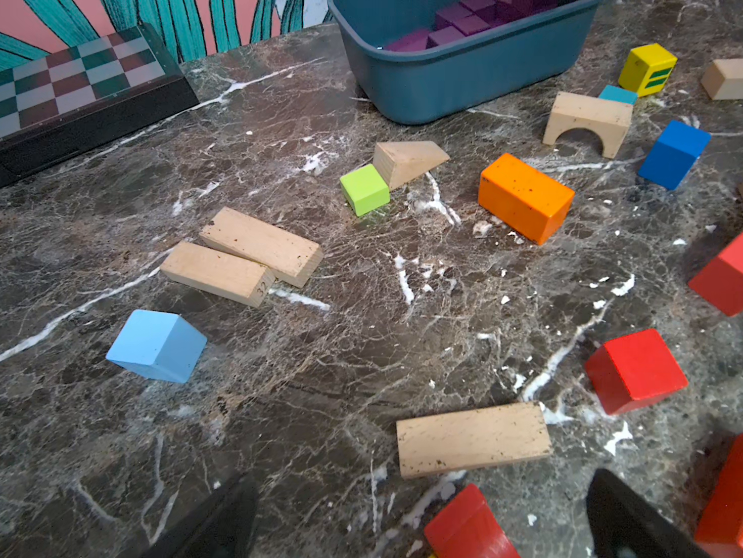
If something were placed exactly halfway between the light blue block seen at (158, 343) and the red arch, would it appear to the left of the light blue block seen at (158, 343)?
Answer:
No.
Suppose the camera faces due south. Is the red arch on the east or west side of the light blue block seen at (158, 343)?
Answer:
West.
